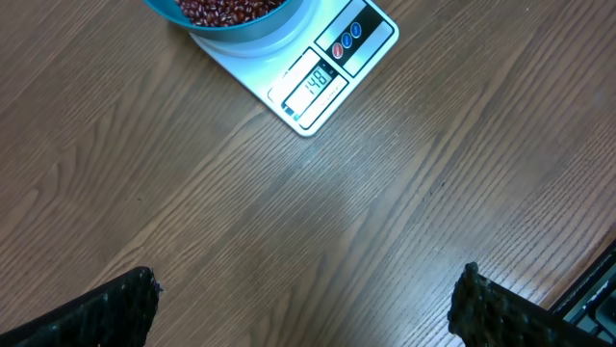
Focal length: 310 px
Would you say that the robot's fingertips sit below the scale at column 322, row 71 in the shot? Yes.
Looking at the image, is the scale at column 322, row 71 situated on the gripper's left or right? Right, as far as I can tell.
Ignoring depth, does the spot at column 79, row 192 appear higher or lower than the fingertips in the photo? In the photo, the spot at column 79, row 192 appears higher than the fingertips.
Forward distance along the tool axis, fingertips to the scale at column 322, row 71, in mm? Something like 265 mm.
